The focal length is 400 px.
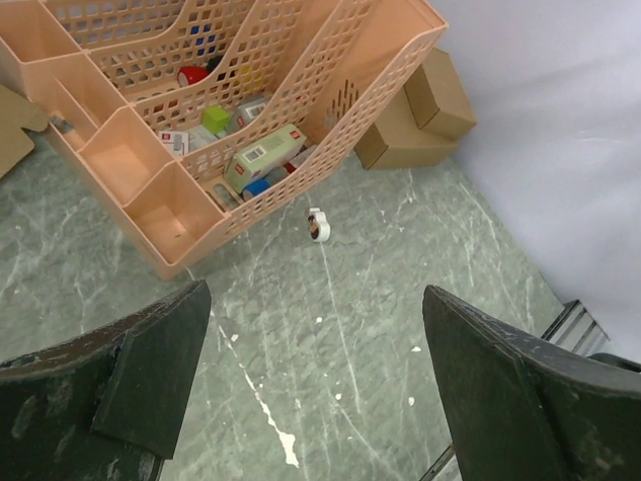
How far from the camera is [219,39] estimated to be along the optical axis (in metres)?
0.56

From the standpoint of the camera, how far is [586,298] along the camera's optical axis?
2.519 feet

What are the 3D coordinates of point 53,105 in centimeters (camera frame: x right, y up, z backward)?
(-30.4, 15.3, -44.6)

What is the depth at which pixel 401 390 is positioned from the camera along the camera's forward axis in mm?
510

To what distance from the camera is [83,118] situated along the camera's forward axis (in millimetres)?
428

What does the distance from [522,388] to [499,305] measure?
0.65 meters

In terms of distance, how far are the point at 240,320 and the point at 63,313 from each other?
0.18 meters

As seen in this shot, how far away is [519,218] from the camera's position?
802mm

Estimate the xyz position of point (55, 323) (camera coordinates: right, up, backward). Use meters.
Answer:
(-0.255, -0.080, -0.375)

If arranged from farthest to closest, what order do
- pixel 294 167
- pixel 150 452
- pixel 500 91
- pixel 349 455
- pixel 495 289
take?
pixel 500 91, pixel 495 289, pixel 294 167, pixel 349 455, pixel 150 452

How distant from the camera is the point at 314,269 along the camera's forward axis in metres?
0.54

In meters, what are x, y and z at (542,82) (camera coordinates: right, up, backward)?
(0.393, 0.280, -0.699)

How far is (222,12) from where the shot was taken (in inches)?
20.72

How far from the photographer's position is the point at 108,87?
1.387 ft

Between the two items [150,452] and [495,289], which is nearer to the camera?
[150,452]

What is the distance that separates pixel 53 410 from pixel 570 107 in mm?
820

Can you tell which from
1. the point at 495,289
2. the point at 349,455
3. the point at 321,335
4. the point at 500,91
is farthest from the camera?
the point at 500,91

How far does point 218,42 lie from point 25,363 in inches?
22.95

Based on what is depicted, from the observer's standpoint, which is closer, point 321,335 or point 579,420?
point 579,420

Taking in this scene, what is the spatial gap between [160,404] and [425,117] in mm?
664

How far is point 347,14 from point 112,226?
0.35 m

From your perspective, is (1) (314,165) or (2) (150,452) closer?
(2) (150,452)

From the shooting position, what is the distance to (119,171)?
0.45 m
